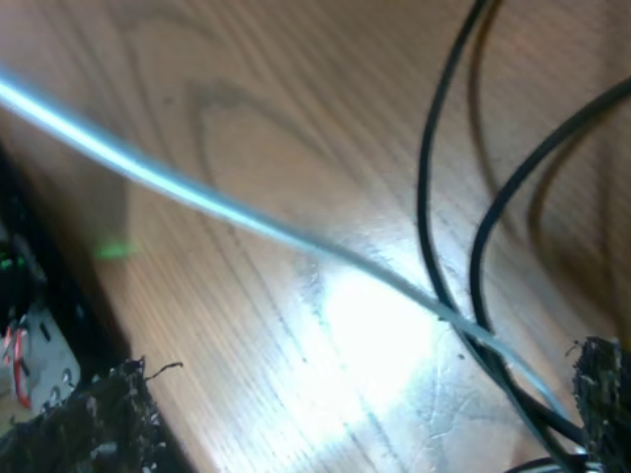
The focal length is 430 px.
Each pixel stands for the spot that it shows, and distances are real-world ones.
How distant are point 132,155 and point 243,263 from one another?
11.4cm

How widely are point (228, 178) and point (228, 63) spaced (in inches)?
2.48

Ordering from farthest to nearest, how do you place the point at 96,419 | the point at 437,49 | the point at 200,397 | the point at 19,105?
the point at 19,105, the point at 200,397, the point at 437,49, the point at 96,419

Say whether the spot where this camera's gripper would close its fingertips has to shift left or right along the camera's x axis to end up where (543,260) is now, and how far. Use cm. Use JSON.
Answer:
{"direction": "right", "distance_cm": 8.0}

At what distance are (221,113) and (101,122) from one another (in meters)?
0.11

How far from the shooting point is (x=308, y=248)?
21.5 cm

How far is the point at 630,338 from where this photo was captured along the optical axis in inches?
5.60

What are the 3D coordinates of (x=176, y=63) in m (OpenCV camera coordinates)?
(-0.082, -0.103, 0.260)

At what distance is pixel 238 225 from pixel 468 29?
149 mm

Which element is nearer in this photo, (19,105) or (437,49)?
(437,49)

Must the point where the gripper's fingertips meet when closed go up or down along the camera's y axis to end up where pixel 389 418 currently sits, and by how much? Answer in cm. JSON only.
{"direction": "down", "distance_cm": 5.0}

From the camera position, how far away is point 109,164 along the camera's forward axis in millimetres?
300

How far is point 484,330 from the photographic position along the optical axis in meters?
0.17

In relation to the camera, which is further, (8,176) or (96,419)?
(8,176)

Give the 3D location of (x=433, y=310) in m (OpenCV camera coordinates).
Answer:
(0.051, 0.032, 0.182)

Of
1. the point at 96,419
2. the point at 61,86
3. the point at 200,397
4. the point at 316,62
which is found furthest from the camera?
the point at 61,86

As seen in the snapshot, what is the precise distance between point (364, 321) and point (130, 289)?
0.17m

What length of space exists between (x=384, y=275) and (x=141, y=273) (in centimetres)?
17.3

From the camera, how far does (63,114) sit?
32.5cm

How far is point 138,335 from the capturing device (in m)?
0.29

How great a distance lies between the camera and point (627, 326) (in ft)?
0.47

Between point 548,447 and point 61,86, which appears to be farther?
point 61,86

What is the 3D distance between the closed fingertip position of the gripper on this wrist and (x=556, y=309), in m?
0.10

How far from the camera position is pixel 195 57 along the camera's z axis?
252 millimetres

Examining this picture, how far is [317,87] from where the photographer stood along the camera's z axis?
208mm

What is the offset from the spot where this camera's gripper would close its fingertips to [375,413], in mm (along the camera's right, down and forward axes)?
(21, 49, 104)

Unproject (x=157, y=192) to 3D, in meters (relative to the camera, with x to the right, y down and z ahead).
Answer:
(-0.098, -0.028, 0.275)
